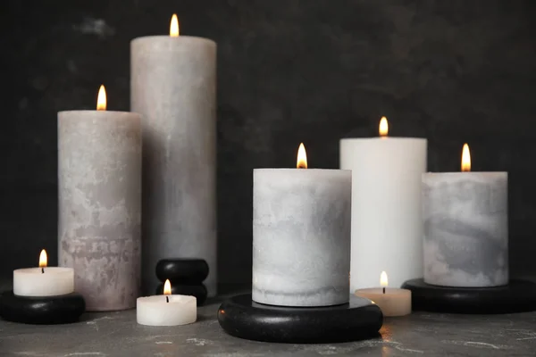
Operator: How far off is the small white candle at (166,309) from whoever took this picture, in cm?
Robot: Approximately 86.4 cm
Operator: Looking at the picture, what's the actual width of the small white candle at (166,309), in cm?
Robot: Approximately 3.9 cm
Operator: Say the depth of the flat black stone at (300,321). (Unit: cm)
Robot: Approximately 79.8 cm
